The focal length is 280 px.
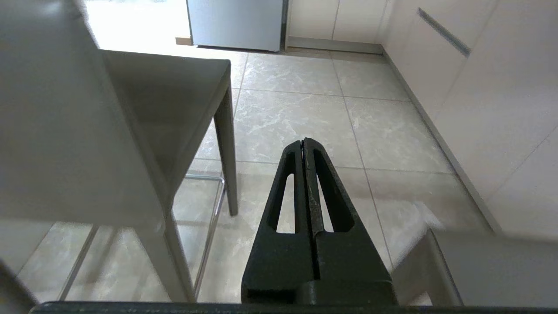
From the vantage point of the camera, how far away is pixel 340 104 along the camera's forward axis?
1.625 meters

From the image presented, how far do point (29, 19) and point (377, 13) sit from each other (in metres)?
2.155

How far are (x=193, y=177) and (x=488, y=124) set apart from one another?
1131mm

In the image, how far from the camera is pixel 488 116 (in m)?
1.016

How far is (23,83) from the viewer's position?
199mm

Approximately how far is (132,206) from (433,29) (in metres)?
1.601

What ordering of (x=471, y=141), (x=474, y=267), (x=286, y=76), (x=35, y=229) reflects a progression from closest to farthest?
(x=474, y=267), (x=35, y=229), (x=471, y=141), (x=286, y=76)

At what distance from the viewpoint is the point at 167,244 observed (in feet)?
1.203

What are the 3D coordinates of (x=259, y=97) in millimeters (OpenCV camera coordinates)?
(-129, -345, 1626)

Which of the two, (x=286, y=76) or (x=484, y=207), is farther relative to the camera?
(x=286, y=76)

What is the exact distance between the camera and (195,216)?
3.266 feet

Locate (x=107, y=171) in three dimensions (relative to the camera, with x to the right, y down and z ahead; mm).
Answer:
(-162, 13, 259)

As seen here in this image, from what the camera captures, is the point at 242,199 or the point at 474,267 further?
the point at 242,199

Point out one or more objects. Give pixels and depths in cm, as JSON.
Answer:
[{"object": "stool", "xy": [108, 144], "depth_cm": 24.0}]

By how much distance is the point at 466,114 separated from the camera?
1.134m

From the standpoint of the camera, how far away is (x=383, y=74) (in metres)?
1.945

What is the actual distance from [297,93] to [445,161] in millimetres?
867

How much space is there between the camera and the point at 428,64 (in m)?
1.438
